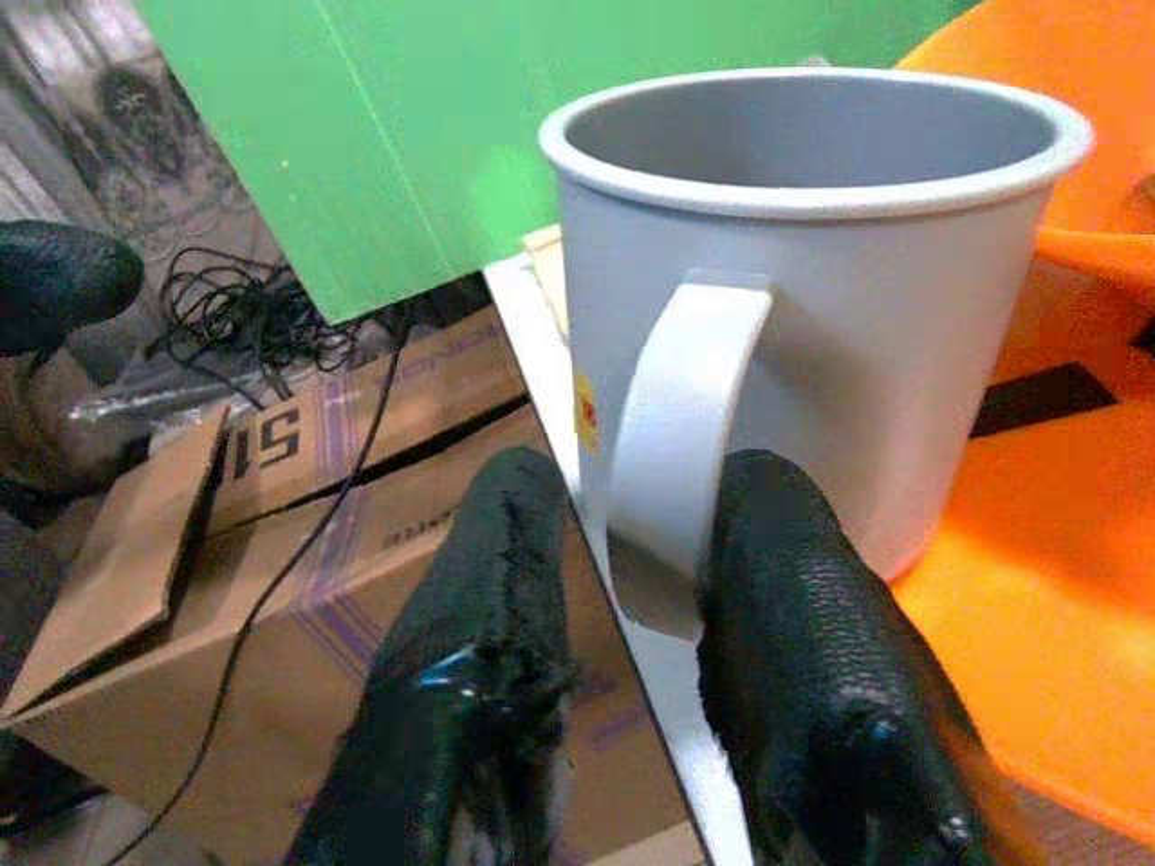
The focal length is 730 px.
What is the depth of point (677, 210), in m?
0.101
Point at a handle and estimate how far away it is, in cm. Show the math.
Position in the image: (683, 392)
Opposite edges: (619, 432), (725, 456)
Size in the image = √((725 - 619)² + (456 - 432)²) = 109 px
Physical size ≈ 1.2 cm
Distance = focal length · physical size / size in the image = 730 · 1.2 / 109 = 8.0 cm
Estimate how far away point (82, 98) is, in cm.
102.4
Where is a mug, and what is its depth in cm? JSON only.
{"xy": [800, 242], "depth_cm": 9.7}
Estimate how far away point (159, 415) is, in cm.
111.7
